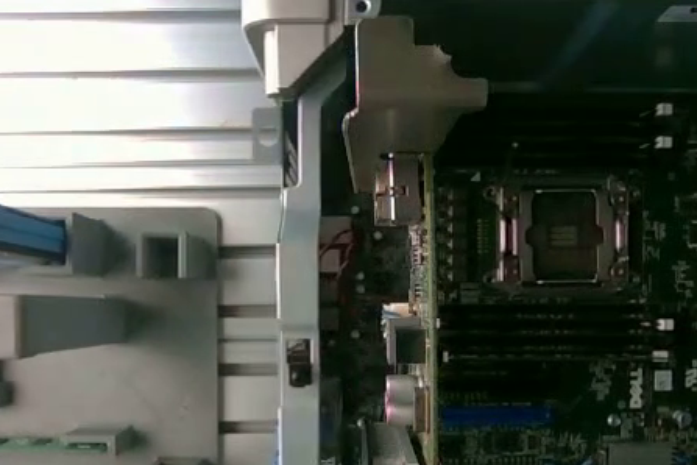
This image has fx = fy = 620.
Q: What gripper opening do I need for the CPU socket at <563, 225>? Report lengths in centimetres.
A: Probably around 8.3 cm.
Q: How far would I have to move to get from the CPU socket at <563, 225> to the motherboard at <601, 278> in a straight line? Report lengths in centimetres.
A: About 4.2 cm.
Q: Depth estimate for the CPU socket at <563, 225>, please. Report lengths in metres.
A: That's 0.397 m.
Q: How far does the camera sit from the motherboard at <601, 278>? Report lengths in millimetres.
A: About 396 mm.
